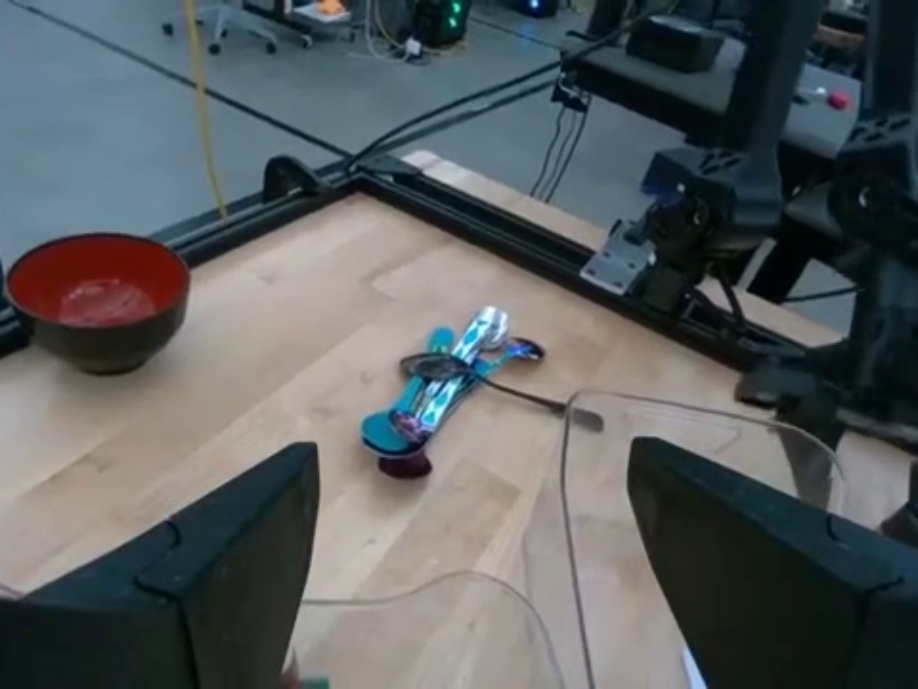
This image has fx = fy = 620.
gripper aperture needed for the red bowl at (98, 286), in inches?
Best guess: 4.3 in.
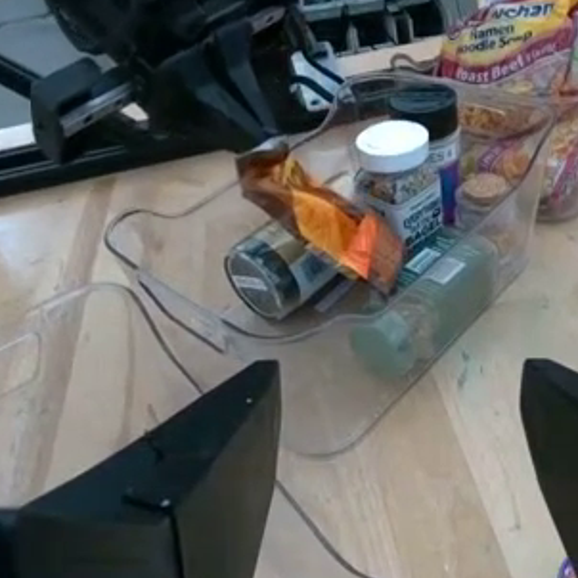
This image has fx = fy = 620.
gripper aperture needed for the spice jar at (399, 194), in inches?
Best guess: 2.0 in.
